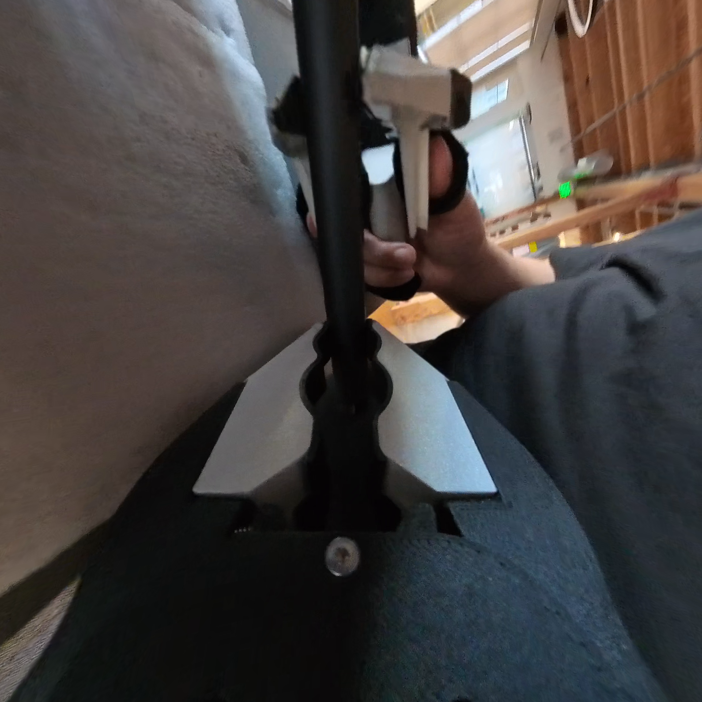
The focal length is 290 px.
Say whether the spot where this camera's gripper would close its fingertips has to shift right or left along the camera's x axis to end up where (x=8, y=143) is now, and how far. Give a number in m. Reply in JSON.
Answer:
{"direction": "left", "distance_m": 0.083}

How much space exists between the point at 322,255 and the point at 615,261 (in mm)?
244

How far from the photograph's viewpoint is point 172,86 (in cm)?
11.4

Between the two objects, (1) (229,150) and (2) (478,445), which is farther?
(1) (229,150)

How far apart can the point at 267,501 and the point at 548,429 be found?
163 mm

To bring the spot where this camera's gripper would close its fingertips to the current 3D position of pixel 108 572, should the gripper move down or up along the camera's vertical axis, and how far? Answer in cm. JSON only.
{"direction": "down", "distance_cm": 5.3}

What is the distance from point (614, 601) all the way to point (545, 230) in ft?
15.83

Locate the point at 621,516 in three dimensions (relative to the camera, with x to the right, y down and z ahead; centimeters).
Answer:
(12.2, 7.4, 13.2)

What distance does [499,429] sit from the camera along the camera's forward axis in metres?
0.08

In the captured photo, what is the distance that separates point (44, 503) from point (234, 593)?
0.05 meters

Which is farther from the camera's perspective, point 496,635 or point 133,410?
point 133,410

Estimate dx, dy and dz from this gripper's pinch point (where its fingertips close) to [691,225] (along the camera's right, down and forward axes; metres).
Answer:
(0.255, -0.080, 0.067)

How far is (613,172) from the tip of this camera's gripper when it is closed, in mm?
7248

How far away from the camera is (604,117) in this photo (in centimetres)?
445.1

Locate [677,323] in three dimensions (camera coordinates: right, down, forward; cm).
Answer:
(17.9, -1.5, 16.1)

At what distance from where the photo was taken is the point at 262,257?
13.8 cm

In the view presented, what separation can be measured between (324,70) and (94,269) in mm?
82

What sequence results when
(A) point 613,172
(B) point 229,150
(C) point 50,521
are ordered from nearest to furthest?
(C) point 50,521 → (B) point 229,150 → (A) point 613,172

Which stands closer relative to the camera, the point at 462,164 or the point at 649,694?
the point at 649,694

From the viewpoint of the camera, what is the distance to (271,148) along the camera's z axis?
161 mm

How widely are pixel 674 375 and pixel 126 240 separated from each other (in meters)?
0.24

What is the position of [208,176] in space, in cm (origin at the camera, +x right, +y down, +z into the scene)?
(-5.8, -7.2, 12.1)

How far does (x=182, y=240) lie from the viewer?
0.10 m

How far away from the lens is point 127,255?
89mm

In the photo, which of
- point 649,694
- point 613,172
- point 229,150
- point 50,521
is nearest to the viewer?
point 649,694

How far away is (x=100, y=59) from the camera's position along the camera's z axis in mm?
94

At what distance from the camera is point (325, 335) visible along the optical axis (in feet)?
0.40
